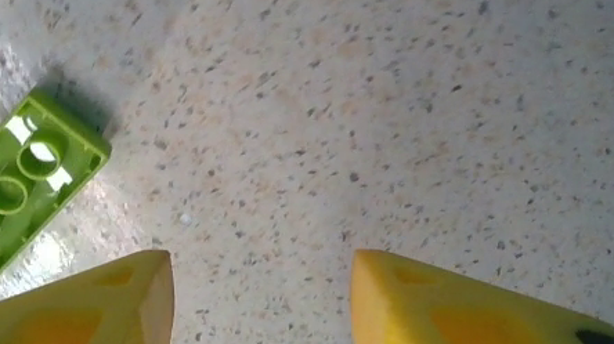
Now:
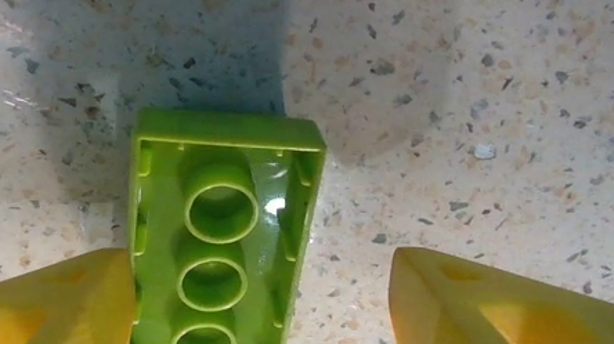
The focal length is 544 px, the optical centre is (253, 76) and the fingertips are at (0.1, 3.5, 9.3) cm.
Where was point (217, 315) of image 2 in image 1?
out of view
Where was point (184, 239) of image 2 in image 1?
[9, 164]
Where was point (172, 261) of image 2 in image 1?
out of view
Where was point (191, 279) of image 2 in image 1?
out of view
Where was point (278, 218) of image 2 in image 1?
[62, 183]
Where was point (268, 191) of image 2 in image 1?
[68, 166]
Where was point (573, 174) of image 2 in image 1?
[222, 260]
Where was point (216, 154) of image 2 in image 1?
[55, 130]
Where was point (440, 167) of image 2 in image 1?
[159, 214]
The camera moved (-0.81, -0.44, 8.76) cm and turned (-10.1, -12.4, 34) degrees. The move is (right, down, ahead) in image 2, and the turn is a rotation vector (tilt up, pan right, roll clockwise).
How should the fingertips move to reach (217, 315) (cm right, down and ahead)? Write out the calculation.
Same point in image 1: out of view, so can't triangulate
Depth by eye ≈ 10.4 cm
Right of the camera = (x − centre x) × depth / focal length = (217 − 253) × 10.4 / 544 = -0.7 cm
Down from the camera = (y − centre y) × depth / focal length = (315 − 76) × 10.4 / 544 = 4.6 cm
Offset = (right, down, depth) − fingertips = (-0.7, 4.6, 10.4) − (0.1, 3.5, 9.3) = (-0.8, 1.1, 1.1) cm
Between the fingers? maybe
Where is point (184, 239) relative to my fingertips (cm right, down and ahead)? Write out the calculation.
Same point in image 1: (9, 164)
Lens distortion: small
Without the rotation = (9, 164) rotated by (10.1, 12.4, -34) degrees = (194, 148)
Parallax in y = 148 − 239 = -91 px
Pixels from centre = 148 − 76 = 72 px
Depth = (focal length × move down − pixels from centre × move ahead) / parallax = (544 × (-0.44) − 72 × 8.76) / (-91) = (-239.36 − 630.72) / (-91) = -870.08 / (-91) = 9.6 cm
Right of the camera = (x − centre x) × depth / focal length = (184 − 253) × 9.6 / 544 = -1.2 cm
Down from the camera = (y − centre y) × depth / focal length = (239 − 76) × 9.6 / 544 = 2.9 cm
Offset = (right, down, depth) − fingertips = (-1.2, 2.9, 9.6) − (0.1, 3.5, 9.3) = (-1.3, -0.6, 0.3) cm
Between the fingers? yes
